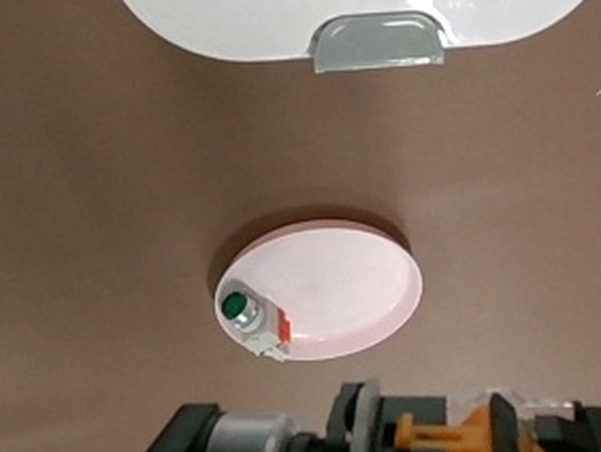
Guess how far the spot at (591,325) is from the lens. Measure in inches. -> 33.7 in
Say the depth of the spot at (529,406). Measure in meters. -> 0.141 m
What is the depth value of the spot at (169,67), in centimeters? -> 57.9 cm
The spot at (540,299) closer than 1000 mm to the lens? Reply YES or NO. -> YES
